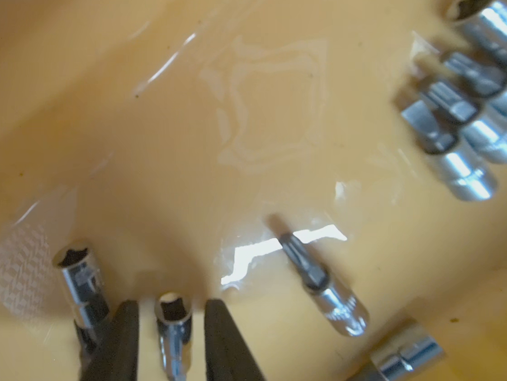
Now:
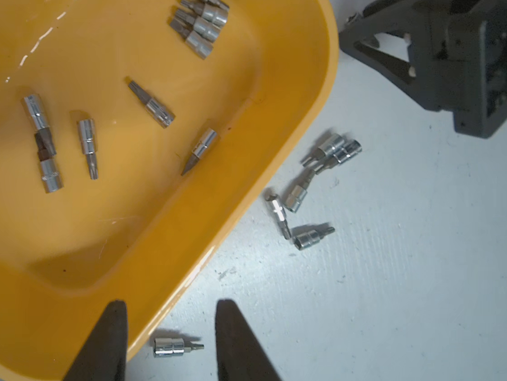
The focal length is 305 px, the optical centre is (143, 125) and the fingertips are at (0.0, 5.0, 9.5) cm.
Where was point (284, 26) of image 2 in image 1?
out of view
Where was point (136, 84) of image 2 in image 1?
[300, 245]
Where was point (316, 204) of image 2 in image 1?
out of view
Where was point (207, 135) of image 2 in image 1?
[415, 344]
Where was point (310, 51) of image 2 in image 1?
out of view
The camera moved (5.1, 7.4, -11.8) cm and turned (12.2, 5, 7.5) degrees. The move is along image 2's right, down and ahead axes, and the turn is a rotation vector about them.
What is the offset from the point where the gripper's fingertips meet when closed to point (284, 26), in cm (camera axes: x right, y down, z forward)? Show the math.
Same point in image 1: out of view, so can't triangulate
Depth ≈ 19.6 cm
Right of the camera ≈ 9.0 cm
Down from the camera ≈ -5.9 cm
From the fingertips = (right, down, depth) - fingertips = (9.0, -5.9, 19.6) - (0.0, 5.0, 9.5) = (9.0, -10.9, 10.1) cm
If I closed now, would that point be between the fingertips? no
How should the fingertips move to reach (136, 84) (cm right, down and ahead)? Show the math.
Same point in image 1: (300, 245)
Lens distortion: small
Corrected for the turn = (300, 245) rotated by (-12.2, -5, -7.5) degrees = (301, 298)
Shift in y = 298 - 84 = 214 px
Pixels from centre = 298 - 125 = 173 px
Depth = (focal length × move down - pixels from centre × move ahead) / shift = (305 × 7.4 - 173 × (-11.8)) / 214 = (2257 - (-2041.4)) / 214 = 4298.4 / 214 = 20.1 cm
Right of the camera = (x - centre x) × depth / focal length = (136 - 143) × 20.1 / 305 = -0.5 cm
Down from the camera = (y - centre y) × depth / focal length = (84 - 125) × 20.1 / 305 = -2.7 cm
From the fingertips = (right, down, depth) - fingertips = (-0.5, -2.7, 20.1) - (0.0, 5.0, 9.5) = (-0.5, -7.7, 10.6) cm
If I closed now, would that point be between the fingertips? no
